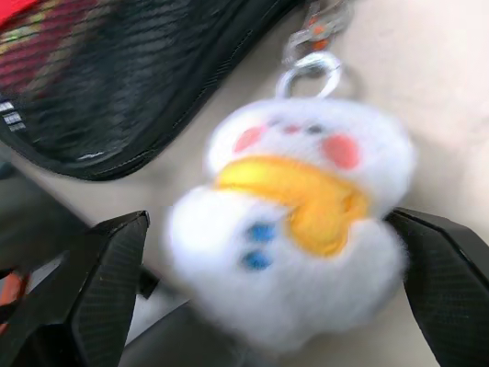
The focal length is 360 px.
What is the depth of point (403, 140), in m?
0.09
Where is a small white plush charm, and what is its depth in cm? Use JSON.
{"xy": [292, 220], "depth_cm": 7.9}
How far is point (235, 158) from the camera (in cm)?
9.1
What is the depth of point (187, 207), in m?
0.09
